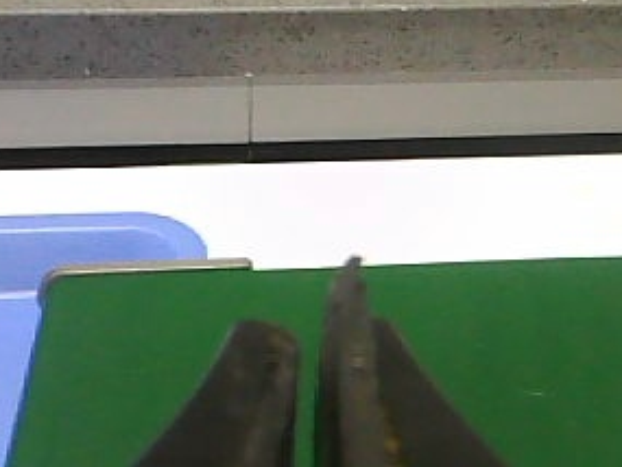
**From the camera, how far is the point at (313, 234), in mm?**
around 551 millimetres

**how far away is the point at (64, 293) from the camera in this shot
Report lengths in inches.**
around 15.8 inches

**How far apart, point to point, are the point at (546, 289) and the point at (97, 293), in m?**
around 0.168 metres

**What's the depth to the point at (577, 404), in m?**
around 0.358 metres

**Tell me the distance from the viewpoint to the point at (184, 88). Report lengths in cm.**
around 58.0 centimetres

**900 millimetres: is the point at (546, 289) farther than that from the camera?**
no

